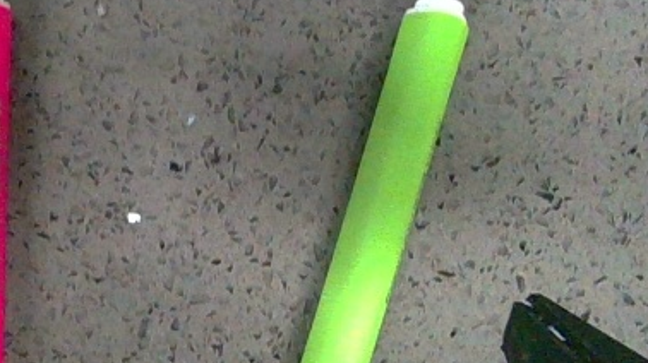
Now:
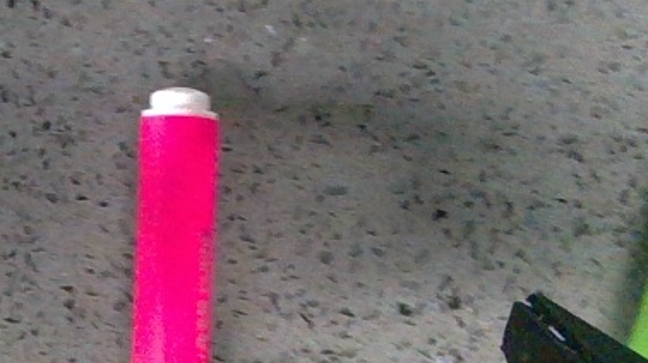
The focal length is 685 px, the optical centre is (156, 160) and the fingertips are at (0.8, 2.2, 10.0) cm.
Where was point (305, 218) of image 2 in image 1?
[90, 92]
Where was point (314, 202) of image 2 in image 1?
[97, 79]
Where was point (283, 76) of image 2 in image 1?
out of view
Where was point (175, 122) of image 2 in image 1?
out of view
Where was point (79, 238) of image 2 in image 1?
out of view
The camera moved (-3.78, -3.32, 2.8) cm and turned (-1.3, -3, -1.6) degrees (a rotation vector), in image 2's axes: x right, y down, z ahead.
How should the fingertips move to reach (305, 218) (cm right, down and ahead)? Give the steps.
Same point in image 1: (90, 92)
Lens distortion: small
Corrected for the turn = (90, 92) rotated by (1.3, 3, 1.6) degrees = (128, 75)
Shift in x = 128 - 305 = -177 px
Pixels from centre = 128 - 156 = -28 px
Depth = (focal length * move right - pixels from centre * move ahead) / shift = (685 * (-3.78) - (-28) * 2.8) / (-177) = (-2589.3 - (-78.4)) / (-177) = -2510.9 / (-177) = 14.2 cm
Right of the camera = (x - centre x) * depth / focal length = (305 - 156) * 14.2 / 685 = 3.1 cm
Down from the camera = (y - centre y) * depth / focal length = (218 - 160) * 14.2 / 685 = 1.2 cm
Offset = (right, down, depth) - fingertips = (3.1, 1.2, 14.2) - (0.8, 2.2, 10.0) = (2.3, -1.0, 4.2) cm
Between the fingers? no
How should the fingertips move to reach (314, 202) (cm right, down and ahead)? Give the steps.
Same point in image 1: (97, 79)
Lens distortion: small
Corrected for the turn = (97, 79) rotated by (1.3, 3, 1.6) degrees = (135, 62)
Shift in x = 135 - 314 = -179 px
Pixels from centre = 135 - 156 = -21 px
Depth = (focal length * move right - pixels from centre * move ahead) / shift = (685 * (-3.78) - (-21) * 2.8) / (-179) = (-2589.3 - (-58.8)) / (-179) = -2530.5 / (-179) = 14.1 cm
Right of the camera = (x - centre x) * depth / focal length = (314 - 156) * 14.1 / 685 = 3.3 cm
Down from the camera = (y - centre y) * depth / focal length = (202 - 160) * 14.1 / 685 = 0.9 cm
Offset = (right, down, depth) - fingertips = (3.3, 0.9, 14.1) - (0.8, 2.2, 10.0) = (2.5, -1.3, 4.1) cm
Between the fingers? no
